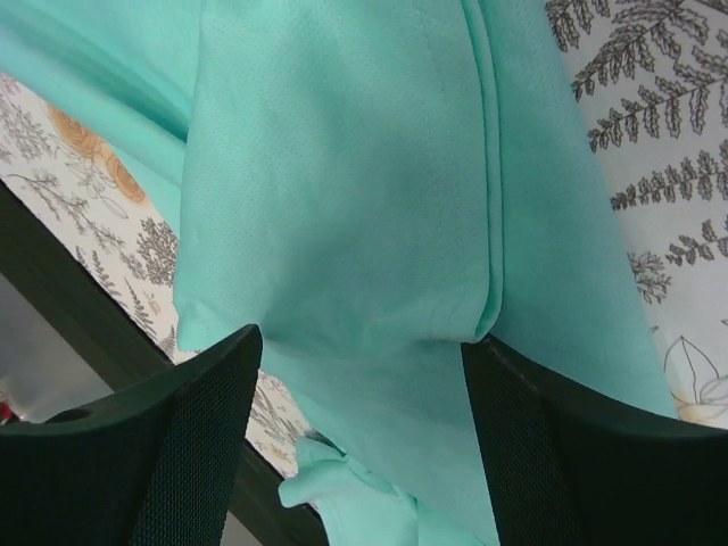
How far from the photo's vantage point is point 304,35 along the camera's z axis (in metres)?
0.125

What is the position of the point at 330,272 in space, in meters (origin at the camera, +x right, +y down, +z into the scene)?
(-0.012, -0.002, 0.154)

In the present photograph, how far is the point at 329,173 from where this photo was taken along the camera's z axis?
14.2cm

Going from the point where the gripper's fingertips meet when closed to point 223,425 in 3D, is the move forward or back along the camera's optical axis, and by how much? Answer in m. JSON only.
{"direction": "back", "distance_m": 0.039}

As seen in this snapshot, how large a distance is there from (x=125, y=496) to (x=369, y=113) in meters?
0.109

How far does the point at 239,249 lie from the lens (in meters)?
0.159

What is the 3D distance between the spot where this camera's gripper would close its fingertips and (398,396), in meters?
0.035

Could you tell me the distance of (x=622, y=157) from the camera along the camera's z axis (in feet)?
0.384

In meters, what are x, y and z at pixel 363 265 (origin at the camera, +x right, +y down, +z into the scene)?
(0.000, -0.004, 0.151)

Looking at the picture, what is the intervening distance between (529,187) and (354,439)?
4.93 inches

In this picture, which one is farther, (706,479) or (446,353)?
(446,353)

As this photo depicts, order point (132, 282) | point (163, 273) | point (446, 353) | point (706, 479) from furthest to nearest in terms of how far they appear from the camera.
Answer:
point (132, 282) > point (163, 273) > point (446, 353) > point (706, 479)

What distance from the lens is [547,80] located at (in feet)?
0.371

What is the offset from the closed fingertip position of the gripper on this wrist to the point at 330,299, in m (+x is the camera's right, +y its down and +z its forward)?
(-0.011, -0.011, 0.009)

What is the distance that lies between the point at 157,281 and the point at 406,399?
0.589 feet

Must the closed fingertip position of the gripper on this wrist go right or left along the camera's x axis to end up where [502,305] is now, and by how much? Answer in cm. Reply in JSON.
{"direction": "right", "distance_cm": 4.6}

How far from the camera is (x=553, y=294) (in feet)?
0.452

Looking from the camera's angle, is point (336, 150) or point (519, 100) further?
point (336, 150)

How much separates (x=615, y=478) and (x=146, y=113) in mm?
185

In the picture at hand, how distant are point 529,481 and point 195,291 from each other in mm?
134

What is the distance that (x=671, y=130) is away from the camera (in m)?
0.109

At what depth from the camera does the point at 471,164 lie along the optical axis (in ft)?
0.420

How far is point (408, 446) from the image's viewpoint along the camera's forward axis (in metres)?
0.182

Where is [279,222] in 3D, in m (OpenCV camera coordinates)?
(-0.029, -0.019, 0.153)

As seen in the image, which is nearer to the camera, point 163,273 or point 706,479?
point 706,479

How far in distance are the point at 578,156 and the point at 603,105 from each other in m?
0.014

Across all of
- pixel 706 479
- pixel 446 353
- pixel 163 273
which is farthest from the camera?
pixel 163 273
